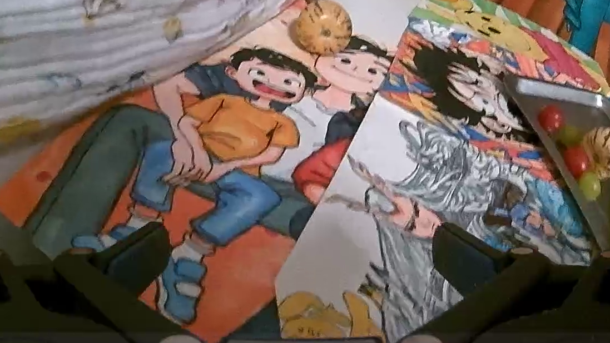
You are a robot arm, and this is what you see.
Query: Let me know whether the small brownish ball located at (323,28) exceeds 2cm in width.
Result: Yes.
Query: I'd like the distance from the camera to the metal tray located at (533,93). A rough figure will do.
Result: I'd estimate 45cm.
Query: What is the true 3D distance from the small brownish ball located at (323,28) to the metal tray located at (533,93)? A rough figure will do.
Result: My estimate is 28cm.
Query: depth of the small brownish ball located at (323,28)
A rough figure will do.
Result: Around 37cm.
